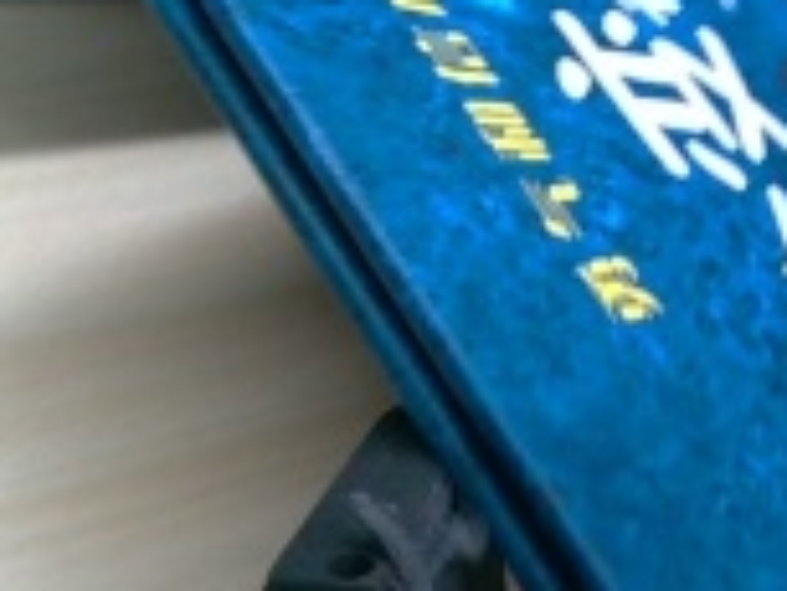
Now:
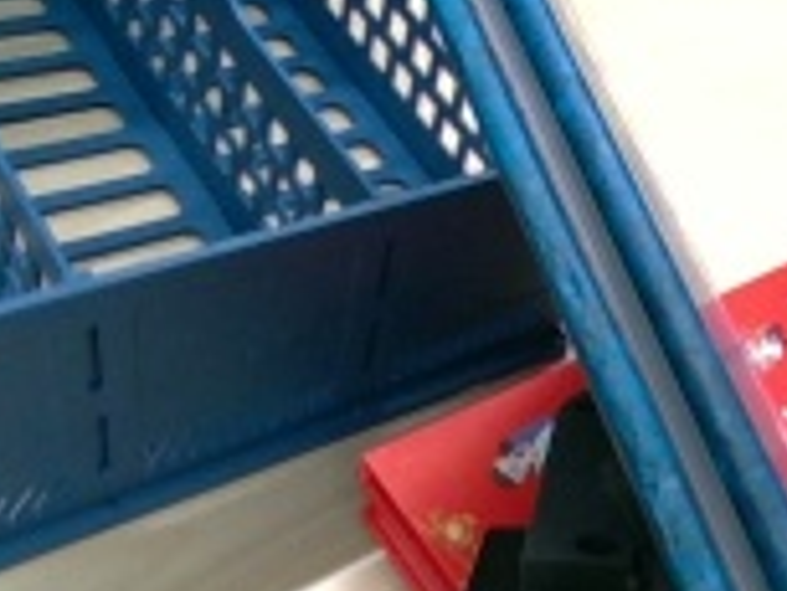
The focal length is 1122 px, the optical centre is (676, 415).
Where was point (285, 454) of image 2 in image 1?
out of view
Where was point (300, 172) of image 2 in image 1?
out of view
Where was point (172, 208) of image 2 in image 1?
out of view
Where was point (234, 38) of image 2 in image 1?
out of view
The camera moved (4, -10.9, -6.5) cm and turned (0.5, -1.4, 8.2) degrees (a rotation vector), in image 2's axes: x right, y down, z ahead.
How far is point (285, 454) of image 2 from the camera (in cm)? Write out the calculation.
Match in image 1: out of view, so can't triangulate
Estimated depth ≈ 35.0 cm
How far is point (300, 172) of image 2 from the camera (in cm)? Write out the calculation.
Match in image 1: out of view, so can't triangulate
Estimated depth ≈ 34.4 cm
